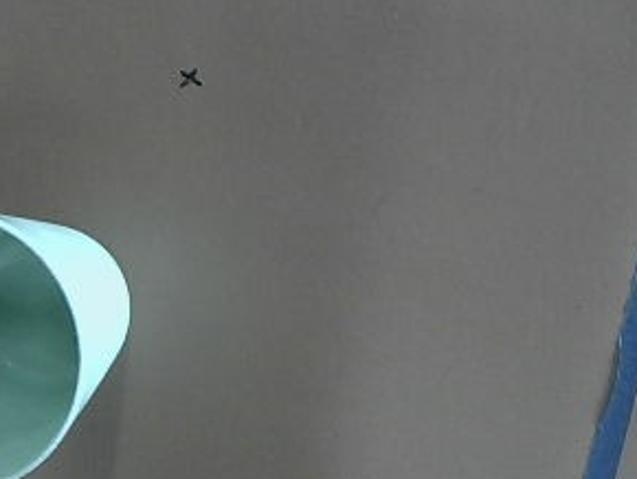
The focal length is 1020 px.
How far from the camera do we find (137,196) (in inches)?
13.64

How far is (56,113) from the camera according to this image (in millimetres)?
346

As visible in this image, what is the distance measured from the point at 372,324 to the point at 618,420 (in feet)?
0.287

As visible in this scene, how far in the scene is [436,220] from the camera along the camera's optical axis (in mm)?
339

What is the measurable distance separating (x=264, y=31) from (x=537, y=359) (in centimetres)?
14.2

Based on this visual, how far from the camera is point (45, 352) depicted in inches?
13.74

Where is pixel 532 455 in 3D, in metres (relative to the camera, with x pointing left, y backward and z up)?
(-0.072, -0.343, -0.072)

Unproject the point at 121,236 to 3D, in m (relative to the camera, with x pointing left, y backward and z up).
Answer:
(0.067, -0.348, 0.001)

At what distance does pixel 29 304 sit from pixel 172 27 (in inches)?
4.17

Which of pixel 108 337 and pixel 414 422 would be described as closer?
pixel 108 337

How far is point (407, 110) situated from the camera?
1.104 ft

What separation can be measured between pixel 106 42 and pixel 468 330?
6.15 inches

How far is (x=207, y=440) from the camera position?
352mm

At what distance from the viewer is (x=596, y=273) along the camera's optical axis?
336 millimetres

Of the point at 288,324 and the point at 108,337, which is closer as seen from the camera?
the point at 108,337

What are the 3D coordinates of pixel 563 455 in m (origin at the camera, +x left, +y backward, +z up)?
(-0.082, -0.342, -0.072)

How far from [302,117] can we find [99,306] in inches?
3.65

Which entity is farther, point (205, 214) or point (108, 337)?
point (205, 214)

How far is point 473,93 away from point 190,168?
9.8 cm

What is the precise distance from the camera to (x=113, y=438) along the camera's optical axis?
1.163ft

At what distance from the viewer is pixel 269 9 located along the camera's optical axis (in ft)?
1.106
